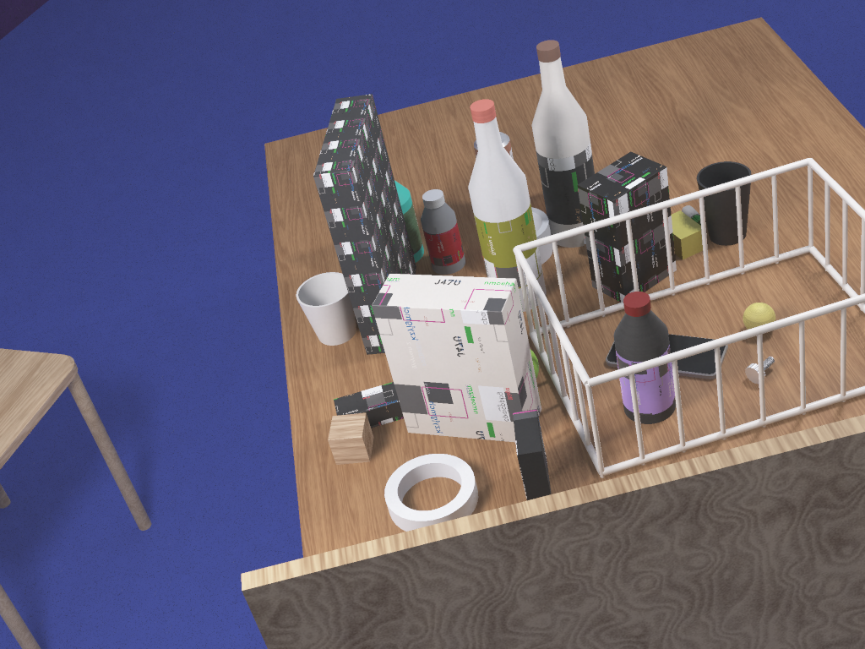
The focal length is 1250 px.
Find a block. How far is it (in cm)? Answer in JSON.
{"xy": [686, 236], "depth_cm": 170.5}
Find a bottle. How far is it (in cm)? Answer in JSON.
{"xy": [561, 146], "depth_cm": 169.3}
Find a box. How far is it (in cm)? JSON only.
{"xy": [362, 209], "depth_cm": 154.5}
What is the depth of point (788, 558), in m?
1.176
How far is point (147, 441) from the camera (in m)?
2.881
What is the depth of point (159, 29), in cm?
479.1
